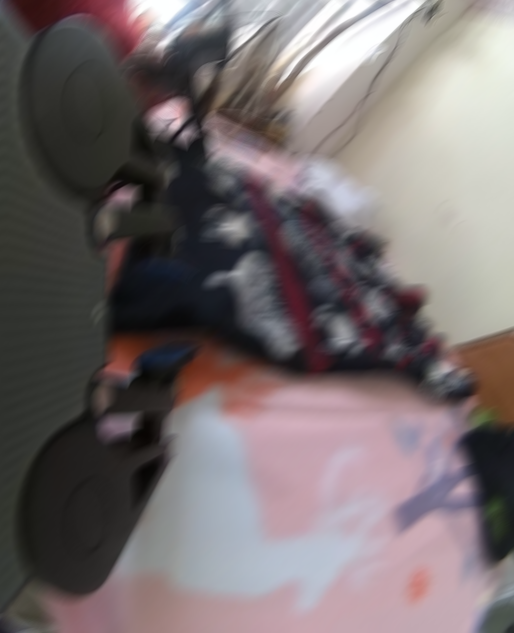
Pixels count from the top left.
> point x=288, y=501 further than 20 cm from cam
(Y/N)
N
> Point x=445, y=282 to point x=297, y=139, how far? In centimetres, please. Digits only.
72.1
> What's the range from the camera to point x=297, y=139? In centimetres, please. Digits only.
93.3
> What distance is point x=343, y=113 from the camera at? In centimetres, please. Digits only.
86.8
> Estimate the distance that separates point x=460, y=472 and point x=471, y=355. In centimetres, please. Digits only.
32.0
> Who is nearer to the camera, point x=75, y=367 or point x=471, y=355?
point x=75, y=367
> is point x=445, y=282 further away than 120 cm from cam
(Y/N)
N
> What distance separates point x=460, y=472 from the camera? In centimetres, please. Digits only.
21.6
